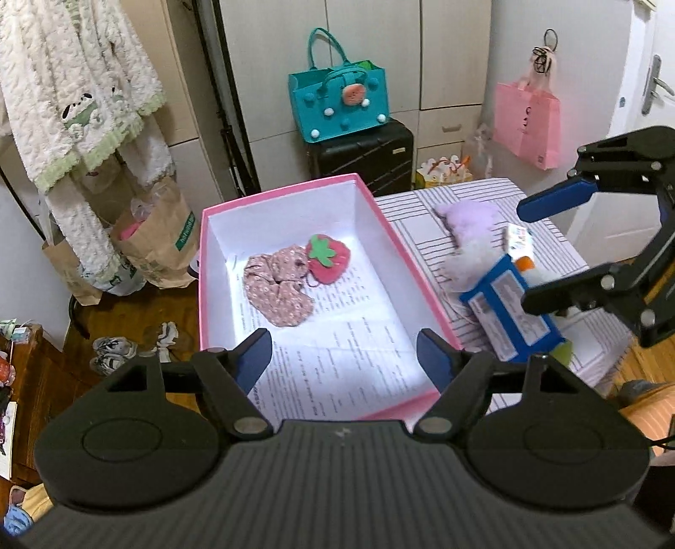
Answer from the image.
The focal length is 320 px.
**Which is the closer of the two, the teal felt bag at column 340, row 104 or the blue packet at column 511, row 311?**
The blue packet.

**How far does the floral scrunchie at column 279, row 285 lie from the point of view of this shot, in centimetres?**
37.0 centimetres.

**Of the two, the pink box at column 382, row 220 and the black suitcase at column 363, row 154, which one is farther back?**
The black suitcase.

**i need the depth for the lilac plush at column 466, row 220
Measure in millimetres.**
438 millimetres.

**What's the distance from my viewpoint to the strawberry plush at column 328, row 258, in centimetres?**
40.0 centimetres.

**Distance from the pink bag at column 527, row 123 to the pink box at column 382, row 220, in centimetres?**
95.4 centimetres.

